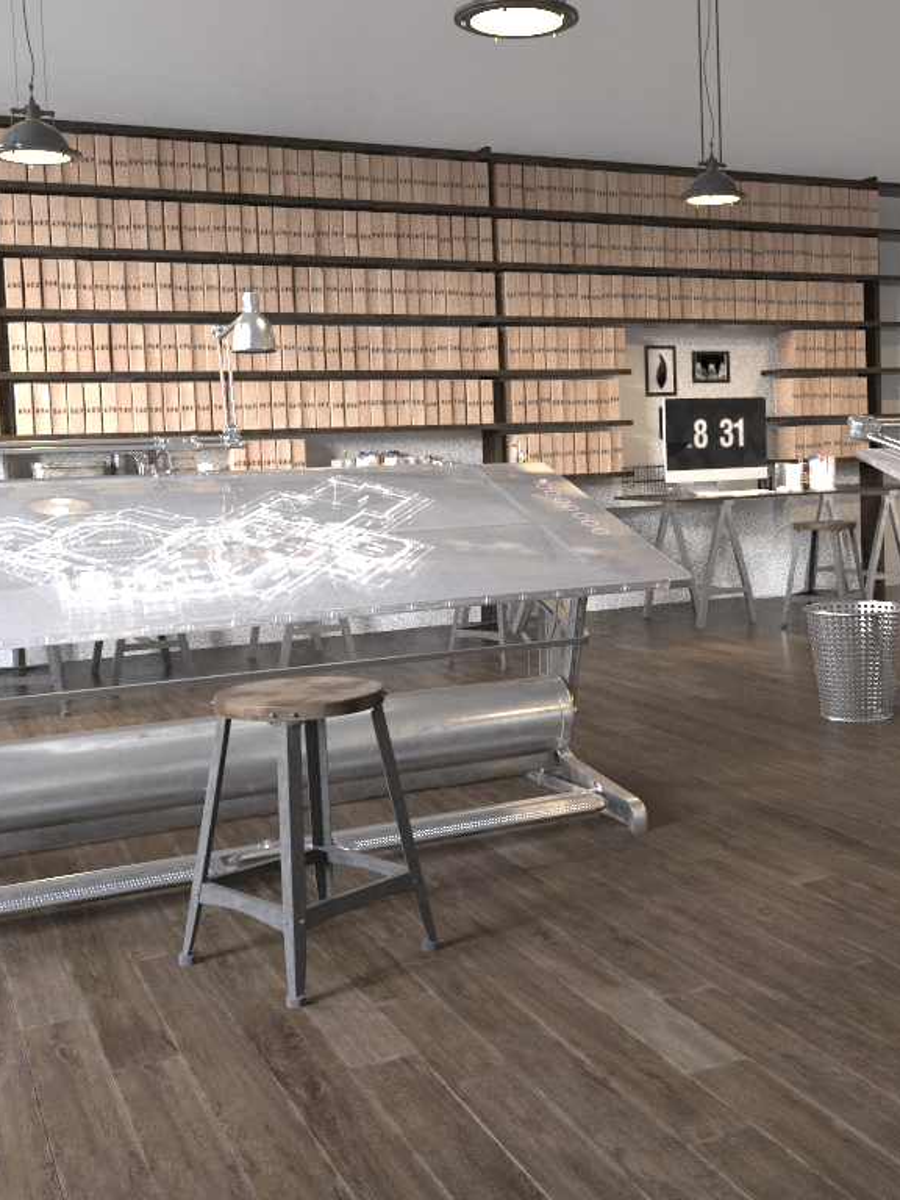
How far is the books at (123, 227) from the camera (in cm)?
626.8
